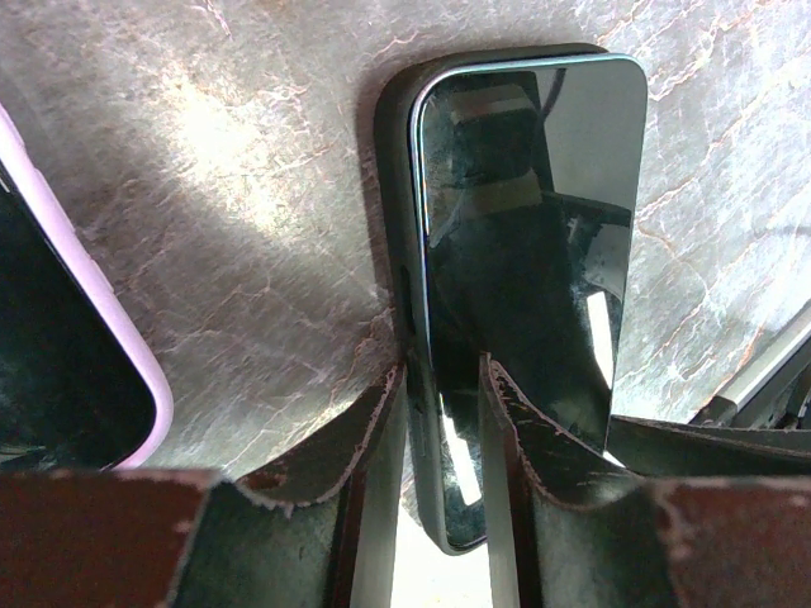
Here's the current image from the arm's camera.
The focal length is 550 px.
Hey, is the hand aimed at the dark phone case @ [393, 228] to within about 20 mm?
no

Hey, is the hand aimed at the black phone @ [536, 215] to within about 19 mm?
no

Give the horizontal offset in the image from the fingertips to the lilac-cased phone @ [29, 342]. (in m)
left by 0.066

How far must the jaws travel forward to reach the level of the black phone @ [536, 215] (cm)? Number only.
3.1

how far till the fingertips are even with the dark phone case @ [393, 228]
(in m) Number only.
0.018

